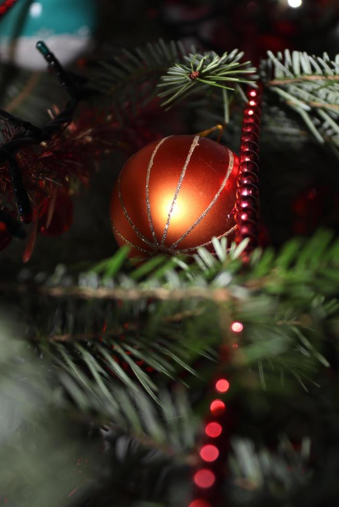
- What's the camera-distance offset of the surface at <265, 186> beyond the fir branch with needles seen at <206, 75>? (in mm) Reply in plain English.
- About 121 millimetres.
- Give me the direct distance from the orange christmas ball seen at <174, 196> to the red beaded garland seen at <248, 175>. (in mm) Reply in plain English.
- I'd say 35 millimetres.
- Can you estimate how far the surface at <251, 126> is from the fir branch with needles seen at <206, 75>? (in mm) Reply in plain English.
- Roughly 31 millimetres.
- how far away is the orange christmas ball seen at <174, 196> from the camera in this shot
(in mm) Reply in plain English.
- 308 millimetres, roughly.
